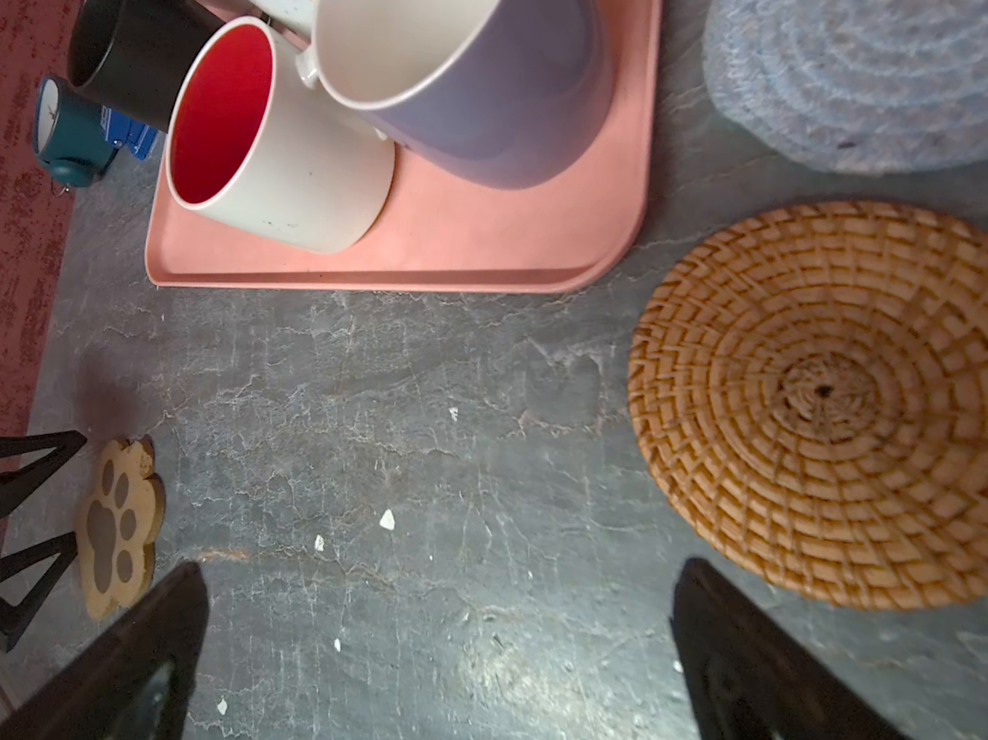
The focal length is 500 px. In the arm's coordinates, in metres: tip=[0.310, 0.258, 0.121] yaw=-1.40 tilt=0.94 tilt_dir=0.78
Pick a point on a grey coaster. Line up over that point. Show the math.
Grey coaster: at (931, 20)
Going straight down, the gripper lands at: (618, 525)
Offset right in the picture ~ 0.105 m
Offset up in the picture ~ 0.135 m
Picture right, in the arm's axes = (cos(yaw), sin(yaw)) = (cos(-1.40), sin(-1.40)) = (0.170, -0.985)
Picture up, in the arm's axes = (-sin(yaw), cos(yaw)) = (0.985, 0.170)
Move = offset right * picture right + offset up * picture up = 0.105 * (0.170, -0.985) + 0.135 * (0.985, 0.170) = (0.151, -0.080) m
Goal = tip + move = (0.310, 0.258) + (0.151, -0.080) = (0.461, 0.178) m
Length of the move = sqrt(0.151**2 + (-0.080)**2) = 0.171 m
Already lined up (within 0.02 m)? 0.171 >= 0.02, so no
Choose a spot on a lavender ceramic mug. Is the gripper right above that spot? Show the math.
Lavender ceramic mug: at (420, 1)
Going straight down, the gripper lands at: (618, 525)
Offset right in the picture ~ -0.038 m
Offset up in the picture ~ 0.182 m
Picture right, in the arm's axes = (cos(yaw), sin(yaw)) = (cos(-1.40), sin(-1.40)) = (0.170, -0.985)
Picture up, in the arm's axes = (-sin(yaw), cos(yaw)) = (0.985, 0.170)
Move = offset right * picture right + offset up * picture up = -0.038 * (0.170, -0.985) + 0.182 * (0.985, 0.170) = (0.173, 0.068) m
Goal = tip + move = (0.310, 0.258) + (0.173, 0.068) = (0.483, 0.326) m
Length of the move = sqrt(0.173**2 + 0.068**2) = 0.186 m
Lined up (within 0.02 m)? 0.186 >= 0.02, so no
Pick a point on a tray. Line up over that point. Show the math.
Tray: at (454, 238)
Going straight down, the gripper lands at: (618, 525)
Offset right in the picture ~ -0.062 m
Offset up in the picture ~ 0.114 m
Picture right, in the arm's axes = (cos(yaw), sin(yaw)) = (cos(-1.40), sin(-1.40)) = (0.170, -0.985)
Picture up, in the arm's axes = (-sin(yaw), cos(yaw)) = (0.985, 0.170)
Move = offset right * picture right + offset up * picture up = -0.062 * (0.170, -0.985) + 0.114 * (0.985, 0.170) = (0.102, 0.080) m
Goal = tip + move = (0.310, 0.258) + (0.102, 0.080) = (0.412, 0.338) m
Length of the move = sqrt(0.102**2 + 0.080**2) = 0.130 m
Already lined up (within 0.02 m)? 0.130 >= 0.02, so no
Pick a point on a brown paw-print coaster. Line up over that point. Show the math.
Brown paw-print coaster: at (121, 514)
Going straight down, the gripper lands at: (618, 525)
Offset right in the picture ~ -0.367 m
Offset up in the picture ~ -0.019 m (measured parallel to the ground, though from here the point appears above the landing spot)
Picture right, in the arm's axes = (cos(yaw), sin(yaw)) = (cos(-1.40), sin(-1.40)) = (0.170, -0.985)
Picture up, in the arm's axes = (-sin(yaw), cos(yaw)) = (0.985, 0.170)
Move = offset right * picture right + offset up * picture up = -0.367 * (0.170, -0.985) + (-0.019) * (0.985, 0.170) = (-0.081, 0.358) m
Goal = tip + move = (0.310, 0.258) + (-0.081, 0.358) = (0.229, 0.616) m
Length of the move = sqrt((-0.081)**2 + 0.358**2) = 0.367 m
Already lined up (within 0.02 m)? 0.367 >= 0.02, so no
